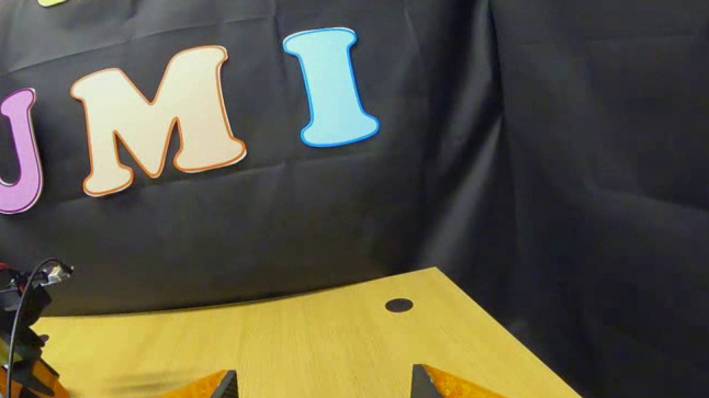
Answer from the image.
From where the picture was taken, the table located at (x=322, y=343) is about 560 mm away.
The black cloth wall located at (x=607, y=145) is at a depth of 572 mm.
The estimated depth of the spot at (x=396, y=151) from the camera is 767 mm.
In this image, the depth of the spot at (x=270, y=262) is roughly 733 mm.
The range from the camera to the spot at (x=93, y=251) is 625 mm.
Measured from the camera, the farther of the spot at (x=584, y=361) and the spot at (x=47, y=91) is the spot at (x=584, y=361).
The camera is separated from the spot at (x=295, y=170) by 713 mm.
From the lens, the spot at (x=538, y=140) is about 749 mm away.
